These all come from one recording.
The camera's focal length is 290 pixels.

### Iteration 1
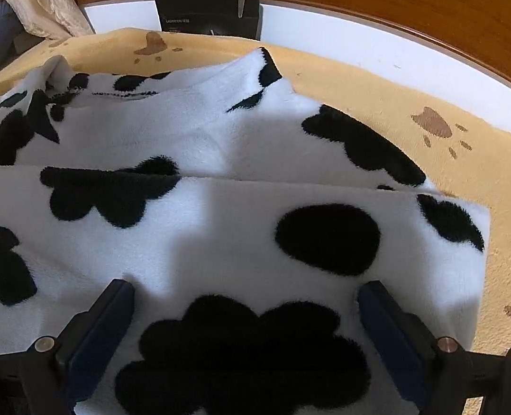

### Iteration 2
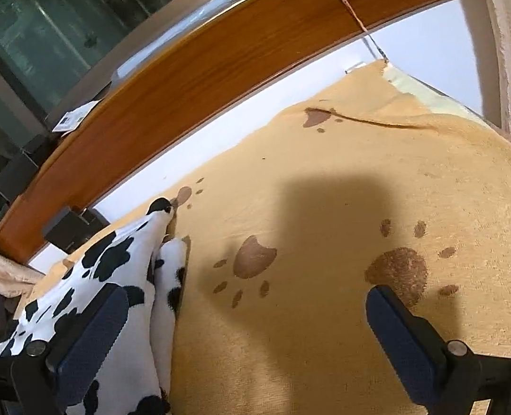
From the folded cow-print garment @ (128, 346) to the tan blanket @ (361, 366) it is 17cm.
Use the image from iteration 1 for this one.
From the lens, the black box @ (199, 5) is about 25cm away.
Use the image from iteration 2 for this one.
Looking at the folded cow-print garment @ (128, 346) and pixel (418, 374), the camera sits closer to pixel (418, 374).
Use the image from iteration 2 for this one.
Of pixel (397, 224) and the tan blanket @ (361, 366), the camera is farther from pixel (397, 224).
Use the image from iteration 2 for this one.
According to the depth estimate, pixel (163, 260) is 28cm from the camera.
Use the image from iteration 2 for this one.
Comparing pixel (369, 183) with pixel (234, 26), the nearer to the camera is pixel (369, 183).
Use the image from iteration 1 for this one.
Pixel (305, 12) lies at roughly 24cm from the camera.
